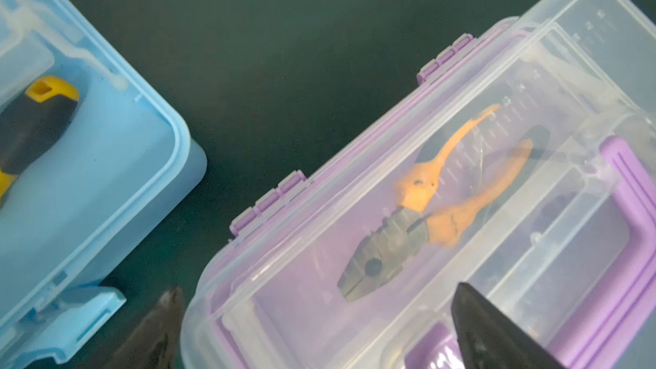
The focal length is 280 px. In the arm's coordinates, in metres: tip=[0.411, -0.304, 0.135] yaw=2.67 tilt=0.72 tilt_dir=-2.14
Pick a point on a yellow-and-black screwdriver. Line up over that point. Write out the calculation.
Yellow-and-black screwdriver: pixel (8, 152)
Where the gripper would land: (305, 260)
Gap right in the picture ≈ -0.209 m
Gap up in the picture ≈ 0.071 m
Picture right, in the arm's axes = (cos(yaw), sin(yaw)) = (cos(2.67), sin(2.67)) = (-0.891, 0.454)
Picture up, in the arm's axes = (-sin(yaw), cos(yaw)) = (-0.454, -0.891)
Move = gap right × picture right + gap up × picture up = -0.209 × (-0.891, 0.454) + 0.071 × (-0.454, -0.891) = (0.154, -0.158) m
New position = tip + move = (0.411, -0.304) + (0.154, -0.158) = (0.565, -0.462) m
Distance to move = √(0.154² + (-0.158)²) = 0.221 m
Lined up before the move (within 0.02 m)? 0.221 ≥ 0.02, so no
